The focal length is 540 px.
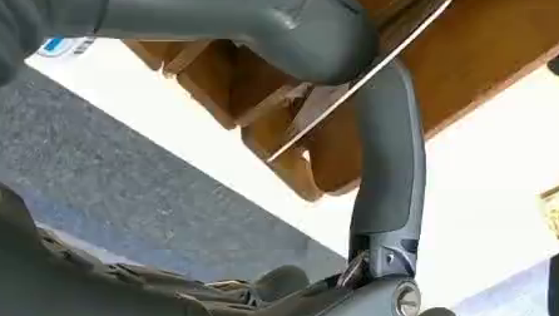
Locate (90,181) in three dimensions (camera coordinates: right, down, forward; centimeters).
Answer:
(-47.8, 5.7, 150.2)

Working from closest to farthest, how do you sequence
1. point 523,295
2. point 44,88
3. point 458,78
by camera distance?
point 458,78 < point 44,88 < point 523,295

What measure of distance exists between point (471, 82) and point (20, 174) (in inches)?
59.08

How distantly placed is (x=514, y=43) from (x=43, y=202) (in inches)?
62.24

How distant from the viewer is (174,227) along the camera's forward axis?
1660mm

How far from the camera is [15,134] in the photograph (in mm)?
1369

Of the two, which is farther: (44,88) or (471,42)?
(44,88)

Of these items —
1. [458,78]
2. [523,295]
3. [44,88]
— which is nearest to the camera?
[458,78]

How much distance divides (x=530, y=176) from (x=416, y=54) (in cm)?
28.2

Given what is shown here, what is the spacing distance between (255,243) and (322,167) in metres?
1.597

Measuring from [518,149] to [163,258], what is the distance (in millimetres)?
1535

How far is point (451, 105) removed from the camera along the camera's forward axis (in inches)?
5.55

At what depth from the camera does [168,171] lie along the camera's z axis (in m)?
1.477

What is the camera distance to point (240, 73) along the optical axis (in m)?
0.172

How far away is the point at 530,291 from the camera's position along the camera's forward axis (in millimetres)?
2008

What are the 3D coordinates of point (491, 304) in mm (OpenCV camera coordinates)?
(841, 580, 2066)

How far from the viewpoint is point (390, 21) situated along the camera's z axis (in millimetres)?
133

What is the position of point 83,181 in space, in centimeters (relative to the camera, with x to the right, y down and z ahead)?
(-49.6, 5.7, 150.1)

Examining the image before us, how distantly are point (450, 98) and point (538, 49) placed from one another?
2.6 centimetres

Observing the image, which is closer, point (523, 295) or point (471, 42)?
point (471, 42)

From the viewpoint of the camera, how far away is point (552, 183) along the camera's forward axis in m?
0.404

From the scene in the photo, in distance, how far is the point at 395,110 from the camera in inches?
4.87
